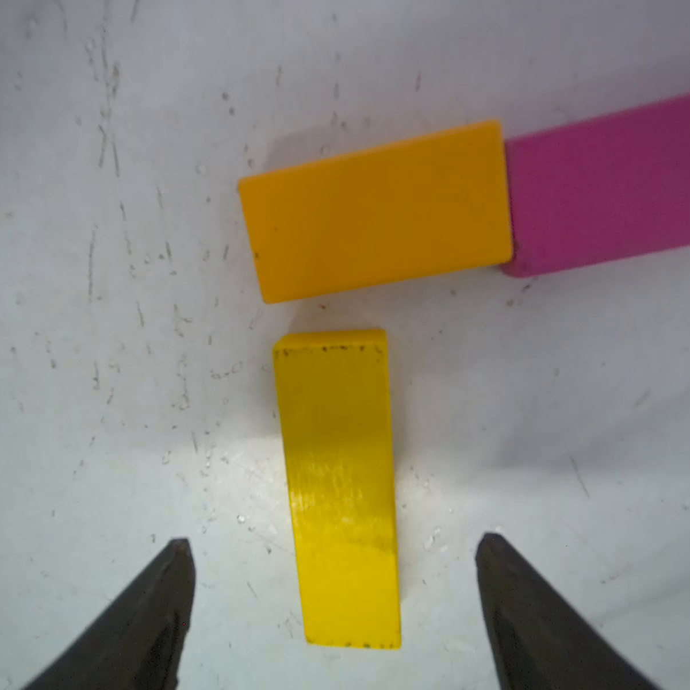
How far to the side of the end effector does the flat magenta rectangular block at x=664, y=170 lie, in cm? About 6.9cm to the right.
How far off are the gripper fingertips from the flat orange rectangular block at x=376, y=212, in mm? The gap is 79mm.
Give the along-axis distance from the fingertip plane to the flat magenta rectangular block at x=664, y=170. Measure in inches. 1.0in more.
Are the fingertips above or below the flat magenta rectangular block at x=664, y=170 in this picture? In the picture, the fingertips are below the flat magenta rectangular block at x=664, y=170.
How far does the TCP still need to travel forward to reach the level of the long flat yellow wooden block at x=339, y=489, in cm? About 1.6cm, forward only.
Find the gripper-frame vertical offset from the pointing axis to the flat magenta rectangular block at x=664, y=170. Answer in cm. Move 8.1cm up.
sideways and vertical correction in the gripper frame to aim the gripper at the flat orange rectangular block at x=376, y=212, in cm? It's 0.9cm to the right and 7.2cm up in the gripper's frame.
